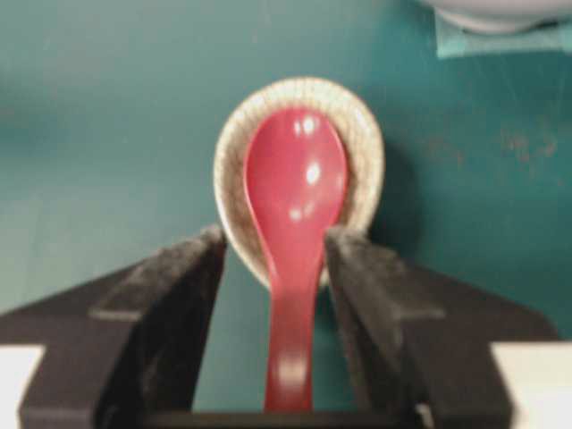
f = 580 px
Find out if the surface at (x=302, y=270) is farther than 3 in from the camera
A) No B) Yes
B
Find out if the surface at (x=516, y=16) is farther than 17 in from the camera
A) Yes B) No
B
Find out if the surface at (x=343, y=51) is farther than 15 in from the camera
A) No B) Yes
A
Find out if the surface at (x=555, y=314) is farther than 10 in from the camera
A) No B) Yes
A
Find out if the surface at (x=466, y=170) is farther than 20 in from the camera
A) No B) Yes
A
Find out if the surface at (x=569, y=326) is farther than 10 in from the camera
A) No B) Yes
A
